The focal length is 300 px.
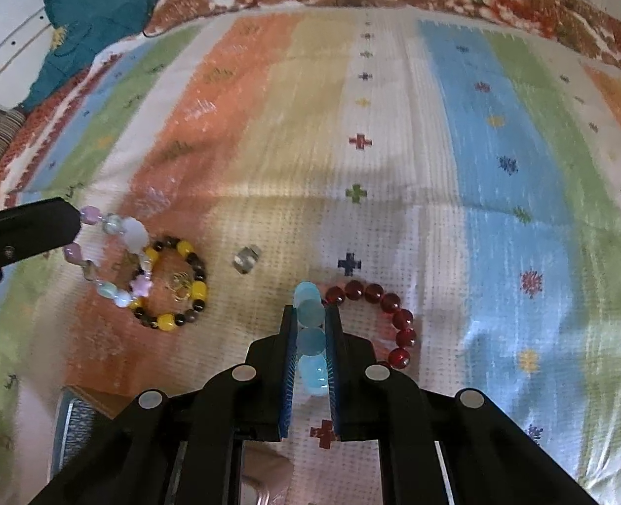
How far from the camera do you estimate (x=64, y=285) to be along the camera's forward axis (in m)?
0.23

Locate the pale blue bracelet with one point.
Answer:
[309, 340]

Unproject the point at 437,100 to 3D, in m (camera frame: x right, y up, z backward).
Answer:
(0.135, 0.162, -0.274)

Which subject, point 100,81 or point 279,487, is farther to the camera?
point 100,81

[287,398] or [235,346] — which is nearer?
[287,398]

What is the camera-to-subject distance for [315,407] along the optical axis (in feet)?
0.57

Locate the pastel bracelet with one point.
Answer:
(119, 261)

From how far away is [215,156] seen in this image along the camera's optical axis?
0.28 metres

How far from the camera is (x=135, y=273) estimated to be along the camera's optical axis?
0.754 ft

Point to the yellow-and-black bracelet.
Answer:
(178, 286)

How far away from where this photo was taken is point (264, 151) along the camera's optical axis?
268 mm

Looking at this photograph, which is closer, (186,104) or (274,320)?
(274,320)

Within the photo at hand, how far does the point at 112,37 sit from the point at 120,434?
85.5 cm

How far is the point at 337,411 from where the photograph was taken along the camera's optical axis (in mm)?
71

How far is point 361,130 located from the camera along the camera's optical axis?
26.3cm

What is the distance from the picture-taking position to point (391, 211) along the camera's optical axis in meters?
0.22

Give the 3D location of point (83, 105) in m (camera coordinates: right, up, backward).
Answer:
(-0.431, 0.272, -0.403)

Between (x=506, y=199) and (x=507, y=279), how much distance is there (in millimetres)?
73

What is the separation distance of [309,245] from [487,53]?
40.3 cm

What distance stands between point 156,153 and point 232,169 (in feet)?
0.35

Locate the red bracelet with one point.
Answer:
(390, 311)
